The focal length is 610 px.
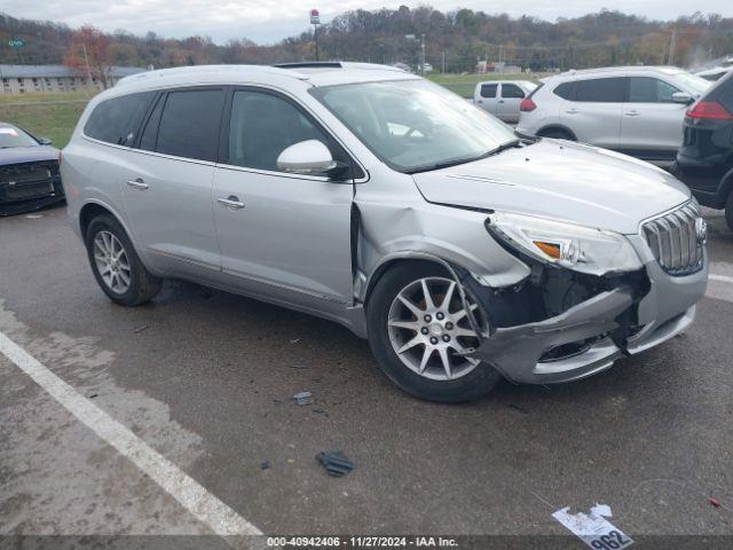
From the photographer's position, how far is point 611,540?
240 cm

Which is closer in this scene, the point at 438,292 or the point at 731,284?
the point at 438,292

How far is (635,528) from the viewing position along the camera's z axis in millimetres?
2445

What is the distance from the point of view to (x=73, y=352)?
4488 mm

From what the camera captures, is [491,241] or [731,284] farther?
[731,284]

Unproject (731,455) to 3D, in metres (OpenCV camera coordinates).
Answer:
(1.69, 0.84, 2.84)

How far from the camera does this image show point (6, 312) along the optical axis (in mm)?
5430

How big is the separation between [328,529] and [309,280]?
5.37 feet

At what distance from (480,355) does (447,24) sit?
4235 cm

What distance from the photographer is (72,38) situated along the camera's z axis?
7712 cm

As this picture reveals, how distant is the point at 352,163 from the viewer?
11.6 ft

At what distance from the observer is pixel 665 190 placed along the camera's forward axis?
3.43 meters

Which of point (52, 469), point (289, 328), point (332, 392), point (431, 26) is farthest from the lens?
point (431, 26)

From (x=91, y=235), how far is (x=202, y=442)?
2.92 meters

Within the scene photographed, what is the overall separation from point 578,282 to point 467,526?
121 centimetres

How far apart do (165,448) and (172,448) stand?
0.04 m

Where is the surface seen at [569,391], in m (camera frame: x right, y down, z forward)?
(1.16, 0.66, 3.48)

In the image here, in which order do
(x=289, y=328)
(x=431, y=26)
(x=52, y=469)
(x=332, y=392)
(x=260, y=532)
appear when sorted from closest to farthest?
(x=260, y=532)
(x=52, y=469)
(x=332, y=392)
(x=289, y=328)
(x=431, y=26)

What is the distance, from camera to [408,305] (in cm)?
337

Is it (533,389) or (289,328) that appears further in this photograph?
(289,328)

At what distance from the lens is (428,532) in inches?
98.4

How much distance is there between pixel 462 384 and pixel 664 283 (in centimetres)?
114

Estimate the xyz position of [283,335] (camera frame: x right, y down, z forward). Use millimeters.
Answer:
(-615, 445, 4527)
